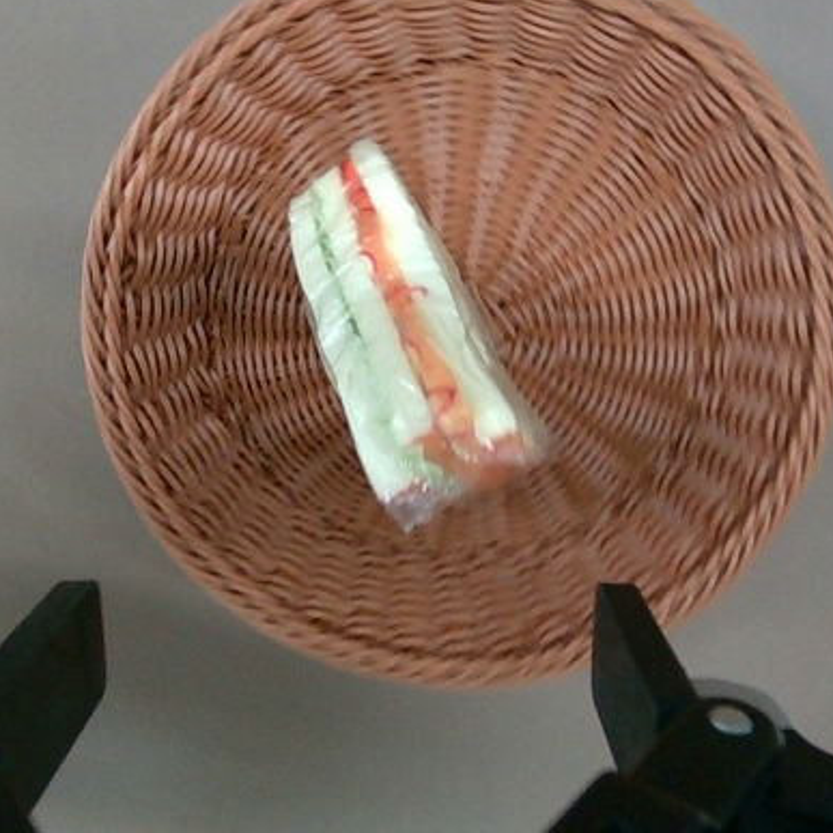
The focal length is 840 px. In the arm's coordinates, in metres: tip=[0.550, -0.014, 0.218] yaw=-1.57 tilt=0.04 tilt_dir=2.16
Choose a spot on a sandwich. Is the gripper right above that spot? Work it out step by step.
Sandwich: pixel (410, 339)
Going straight down, the gripper lands at: (386, 444)
Offset right in the picture ≈ 0.006 m
Offset up in the picture ≈ 0.028 m
Picture right, in the arm's axes = (cos(yaw), sin(yaw)) = (cos(-1.57), sin(-1.57)) = (0.001, -1.000)
Picture up, in the arm's axes = (-sin(yaw), cos(yaw)) = (1.000, 0.001)
Move = offset right * picture right + offset up * picture up = 0.006 * (0.001, -1.000) + 0.028 * (1.000, 0.001) = (0.028, -0.006) m
Target = tip + move = (0.550, -0.014) + (0.028, -0.006) = (0.578, -0.020) m
Distance to move = sqrt(0.028^2 + (-0.006)^2) = 0.029 m
Lined up (within 0.02 m)? 0.029 >= 0.02, so no
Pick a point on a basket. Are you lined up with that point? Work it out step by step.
Basket: pixel (704, 339)
Going straight down, the gripper lands at: (386, 444)
Offset right in the picture ≈ 0.129 m
Offset up in the picture ≈ 0.010 m
Picture right, in the arm's axes = (cos(yaw), sin(yaw)) = (cos(-1.57), sin(-1.57)) = (0.001, -1.000)
Picture up, in the arm's axes = (-sin(yaw), cos(yaw)) = (1.000, 0.001)
Move = offset right * picture right + offset up * picture up = 0.129 * (0.001, -1.000) + 0.010 * (1.000, 0.001) = (0.010, -0.129) m
Target = tip + move = (0.550, -0.014) + (0.010, -0.129) = (0.560, -0.143) m
Distance to move = sqrt(0.010^2 + (-0.129)^2) = 0.129 m
Lined up (within 0.02 m)? 0.129 >= 0.02, so no
